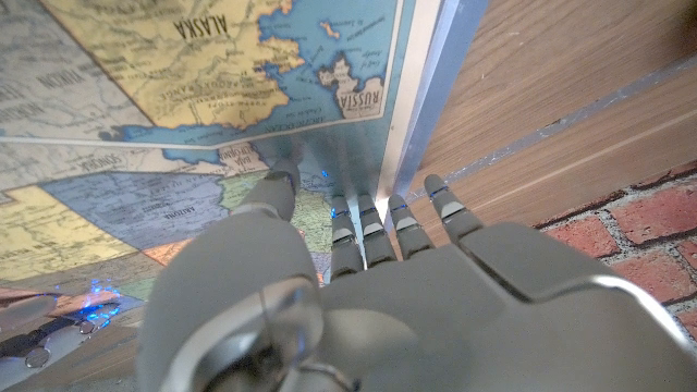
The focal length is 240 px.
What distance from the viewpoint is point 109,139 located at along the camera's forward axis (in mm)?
112

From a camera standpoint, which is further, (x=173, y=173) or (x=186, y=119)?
(x=173, y=173)

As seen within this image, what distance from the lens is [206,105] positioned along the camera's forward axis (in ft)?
0.336

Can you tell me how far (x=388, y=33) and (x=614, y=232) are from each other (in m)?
0.486

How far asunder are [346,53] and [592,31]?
15.2 centimetres

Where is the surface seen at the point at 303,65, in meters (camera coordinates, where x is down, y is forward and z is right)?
(-0.051, 0.098, -0.016)

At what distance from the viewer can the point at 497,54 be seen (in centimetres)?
13.7

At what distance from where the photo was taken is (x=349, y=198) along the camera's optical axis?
0.181 metres

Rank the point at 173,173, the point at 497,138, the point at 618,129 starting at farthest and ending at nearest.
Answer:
the point at 618,129 > the point at 497,138 > the point at 173,173

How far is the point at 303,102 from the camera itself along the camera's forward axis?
111 mm

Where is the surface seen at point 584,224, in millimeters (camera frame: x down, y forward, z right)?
(33, 385, 383)

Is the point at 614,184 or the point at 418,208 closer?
the point at 418,208

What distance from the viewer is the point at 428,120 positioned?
146 millimetres

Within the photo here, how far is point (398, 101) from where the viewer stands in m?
0.125

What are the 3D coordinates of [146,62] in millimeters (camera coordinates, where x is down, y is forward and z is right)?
(-49, 93, -76)

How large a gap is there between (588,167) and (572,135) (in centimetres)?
10.0

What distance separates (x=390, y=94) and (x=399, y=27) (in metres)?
0.027

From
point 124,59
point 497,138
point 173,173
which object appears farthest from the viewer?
point 497,138

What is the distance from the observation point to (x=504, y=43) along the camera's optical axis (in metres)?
0.132

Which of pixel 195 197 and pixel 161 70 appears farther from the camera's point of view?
pixel 195 197

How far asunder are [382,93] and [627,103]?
23.5cm

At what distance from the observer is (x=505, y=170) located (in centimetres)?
24.4

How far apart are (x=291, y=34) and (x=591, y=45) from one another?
181 millimetres
